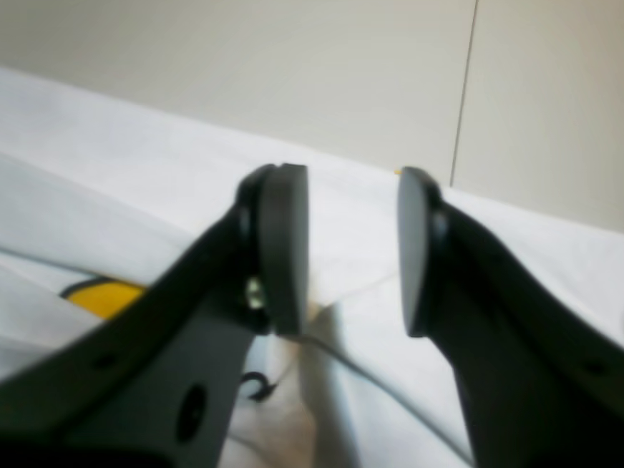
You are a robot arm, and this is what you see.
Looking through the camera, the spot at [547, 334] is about 59 mm away.
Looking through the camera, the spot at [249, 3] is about 260 mm away.
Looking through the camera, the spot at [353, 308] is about 202 mm away.
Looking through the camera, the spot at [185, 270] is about 82 mm away.
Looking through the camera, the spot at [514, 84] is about 271 mm away.
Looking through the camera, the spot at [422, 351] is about 199 mm away.
